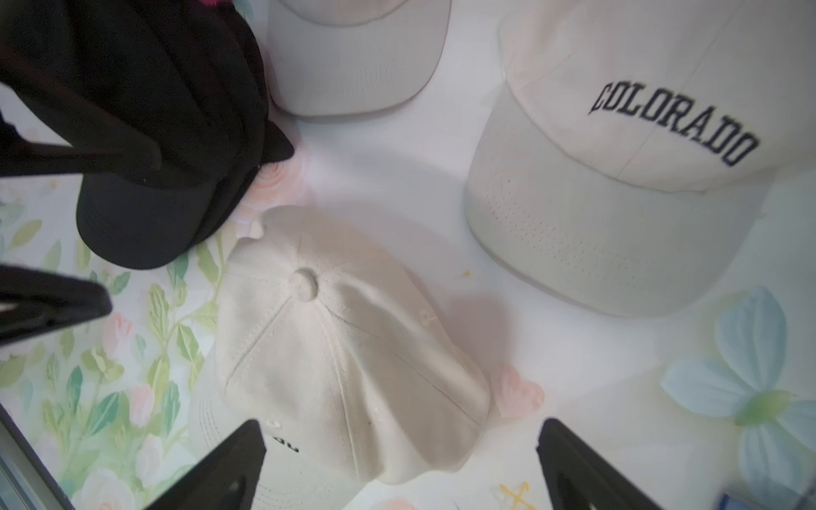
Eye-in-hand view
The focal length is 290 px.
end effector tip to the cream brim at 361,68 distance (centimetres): 27.8
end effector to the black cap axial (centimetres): 16.1
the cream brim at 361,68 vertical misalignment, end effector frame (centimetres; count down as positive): -12.3
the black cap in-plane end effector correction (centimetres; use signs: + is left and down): (15.8, -11.7)
